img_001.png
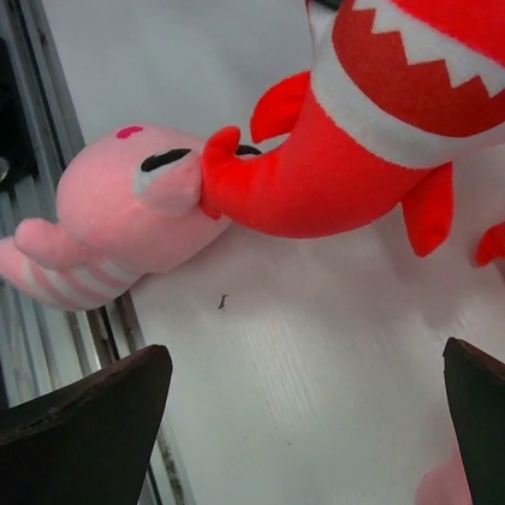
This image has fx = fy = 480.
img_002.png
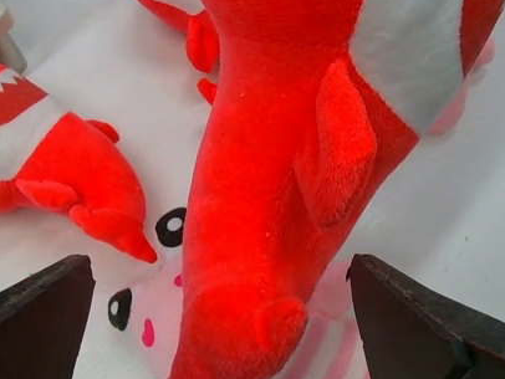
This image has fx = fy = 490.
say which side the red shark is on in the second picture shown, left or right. right
